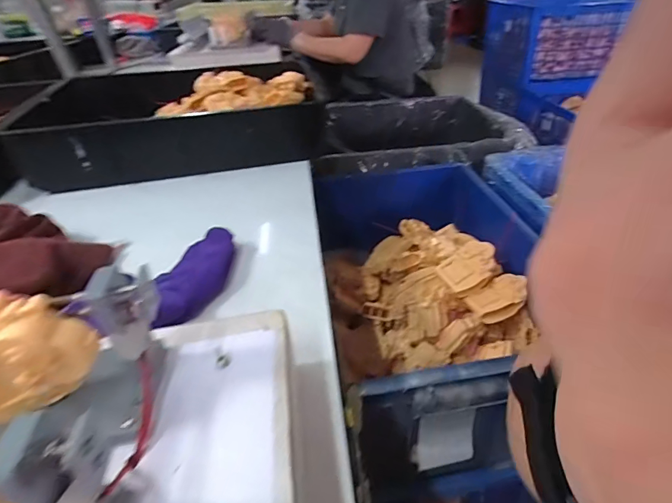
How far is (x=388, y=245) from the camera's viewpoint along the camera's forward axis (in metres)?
0.83

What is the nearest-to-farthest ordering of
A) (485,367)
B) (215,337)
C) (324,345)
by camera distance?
(215,337) < (324,345) < (485,367)

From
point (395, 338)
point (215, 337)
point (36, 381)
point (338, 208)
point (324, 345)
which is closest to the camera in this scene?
point (36, 381)

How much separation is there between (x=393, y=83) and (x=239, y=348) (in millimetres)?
1276

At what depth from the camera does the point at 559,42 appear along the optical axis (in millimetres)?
2298

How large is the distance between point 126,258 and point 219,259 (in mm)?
138

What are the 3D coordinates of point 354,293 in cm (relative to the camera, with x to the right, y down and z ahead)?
(3.9, 7.9, 77.3)

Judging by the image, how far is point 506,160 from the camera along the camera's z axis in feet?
2.80

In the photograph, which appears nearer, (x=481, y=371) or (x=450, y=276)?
(x=481, y=371)

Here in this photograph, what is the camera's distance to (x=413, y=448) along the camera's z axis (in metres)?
0.51

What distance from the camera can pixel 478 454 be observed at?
21.31 inches

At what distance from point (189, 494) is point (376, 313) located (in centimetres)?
49.3

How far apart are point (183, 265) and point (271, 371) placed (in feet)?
0.79

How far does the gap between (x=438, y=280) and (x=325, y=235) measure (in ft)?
0.99

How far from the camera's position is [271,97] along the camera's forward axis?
801mm

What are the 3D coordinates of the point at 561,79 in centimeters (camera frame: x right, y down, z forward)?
(142.0, -108.2, 237.7)

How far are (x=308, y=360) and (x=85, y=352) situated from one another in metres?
0.18

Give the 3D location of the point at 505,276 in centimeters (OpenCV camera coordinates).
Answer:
(27.0, 3.9, 62.3)

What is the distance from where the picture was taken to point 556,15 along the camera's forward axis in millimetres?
2247

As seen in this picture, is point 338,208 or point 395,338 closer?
point 395,338

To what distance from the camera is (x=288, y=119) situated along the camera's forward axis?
2.173 feet

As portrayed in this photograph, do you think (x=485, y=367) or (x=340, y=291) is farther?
(x=340, y=291)

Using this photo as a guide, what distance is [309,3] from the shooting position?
6.005ft
